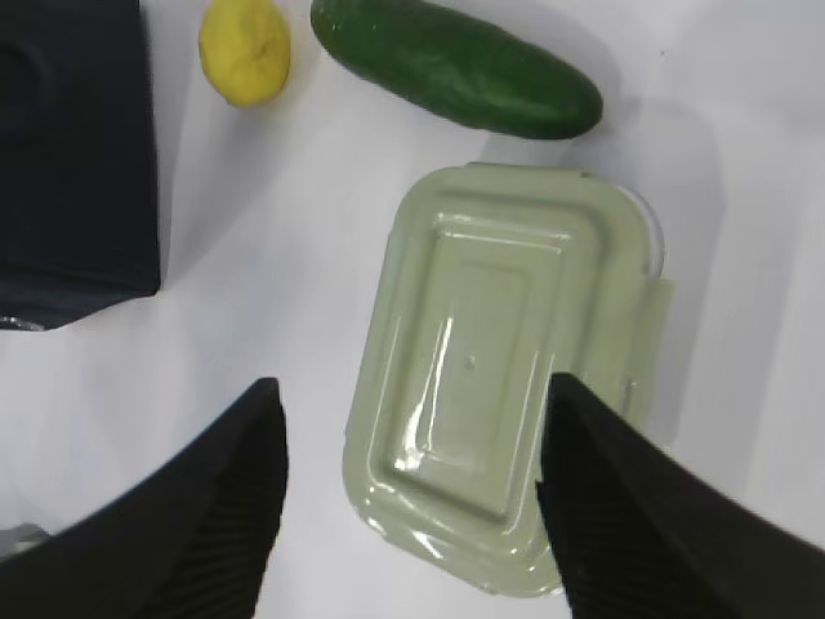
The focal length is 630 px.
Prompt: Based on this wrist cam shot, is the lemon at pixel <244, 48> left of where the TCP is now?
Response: yes

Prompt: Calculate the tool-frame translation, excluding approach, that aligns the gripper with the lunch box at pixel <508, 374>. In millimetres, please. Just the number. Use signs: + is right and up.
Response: [36, -44]

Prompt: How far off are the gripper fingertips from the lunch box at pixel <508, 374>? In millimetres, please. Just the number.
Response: 102

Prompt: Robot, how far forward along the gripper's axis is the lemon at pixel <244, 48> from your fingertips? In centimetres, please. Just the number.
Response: 27.4

